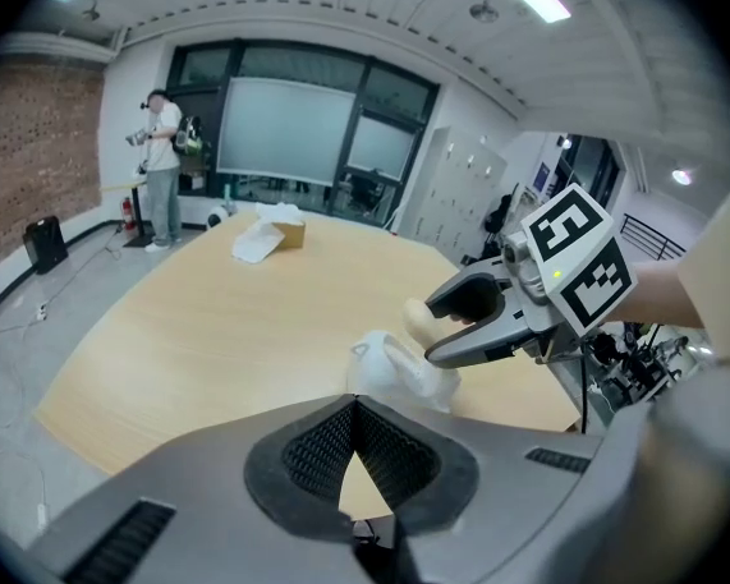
estimated depth of the spot at pixel x=289, y=340 (cm)	26
estimated depth of the small cardboard box seen at x=290, y=237 (cm)	49
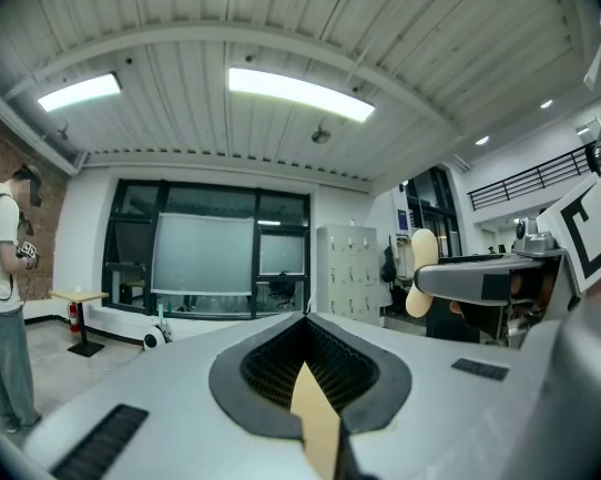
estimated depth of the spot at pixel x=238, y=313 (cm)	244
estimated depth of the spot at pixel x=203, y=110 (cm)	138
